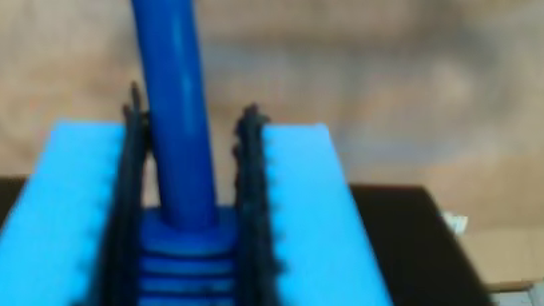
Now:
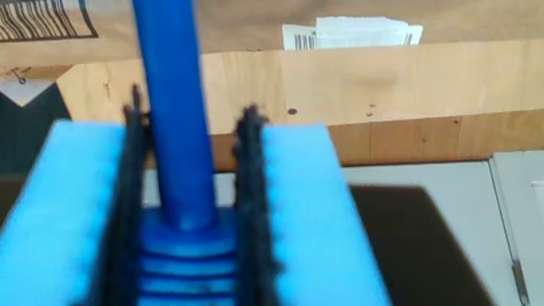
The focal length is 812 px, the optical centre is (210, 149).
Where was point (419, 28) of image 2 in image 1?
[461, 222]
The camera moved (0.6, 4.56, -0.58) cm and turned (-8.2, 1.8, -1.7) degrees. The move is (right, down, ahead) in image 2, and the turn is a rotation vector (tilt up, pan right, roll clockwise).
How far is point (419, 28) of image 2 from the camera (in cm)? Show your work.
Same point in image 1: (461, 222)
Lens distortion: small
Corrected for the turn = (461, 222) rotated by (8.2, -1.8, 1.7) degrees = (432, 112)
Disparity in y = 112 - 28 = 84 px
Pixels from centre = 112 - 149 = -37 px
Depth = (focal length * move down - pixels from centre * move ahead) / disparity = (812 * 4.56 - (-37) * (-0.58)) / 84 = (3702.72 - 21.46) / 84 = 3681.26 / 84 = 43.8 cm
